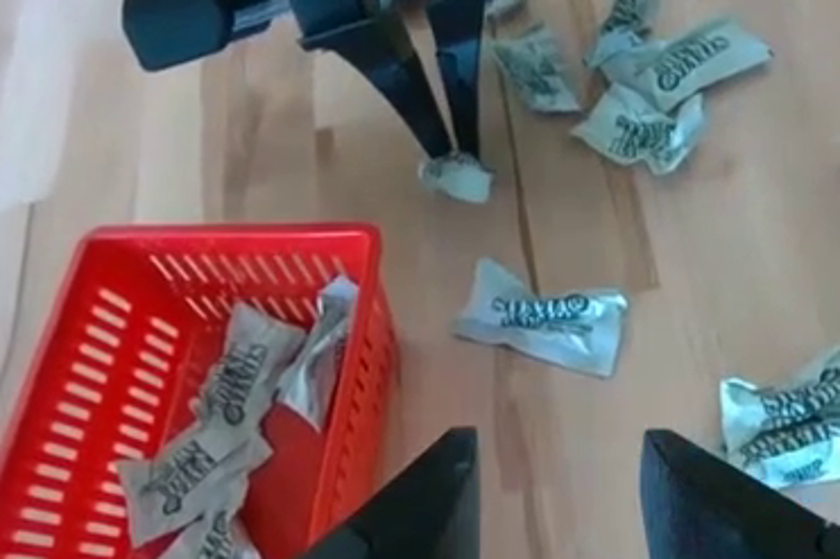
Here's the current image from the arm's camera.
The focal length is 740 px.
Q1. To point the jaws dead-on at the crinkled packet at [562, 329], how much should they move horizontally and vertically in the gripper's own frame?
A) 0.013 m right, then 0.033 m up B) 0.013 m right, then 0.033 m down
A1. B

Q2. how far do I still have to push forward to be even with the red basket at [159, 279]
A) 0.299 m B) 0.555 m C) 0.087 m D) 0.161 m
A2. D

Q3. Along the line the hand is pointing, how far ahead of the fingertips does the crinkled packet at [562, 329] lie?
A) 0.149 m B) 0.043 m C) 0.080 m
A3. A

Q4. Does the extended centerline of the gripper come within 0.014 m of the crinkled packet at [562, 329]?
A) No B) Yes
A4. A

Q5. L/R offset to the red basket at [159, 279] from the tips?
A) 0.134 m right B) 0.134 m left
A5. B

